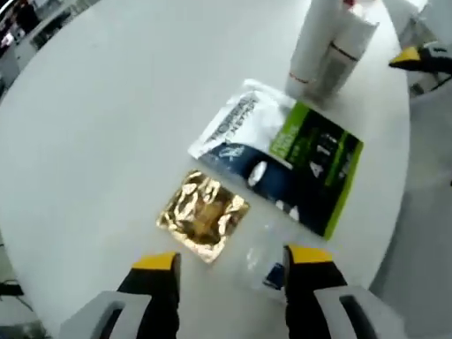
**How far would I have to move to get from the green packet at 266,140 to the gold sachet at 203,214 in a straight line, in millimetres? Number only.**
91

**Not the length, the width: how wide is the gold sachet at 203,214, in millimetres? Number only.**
61

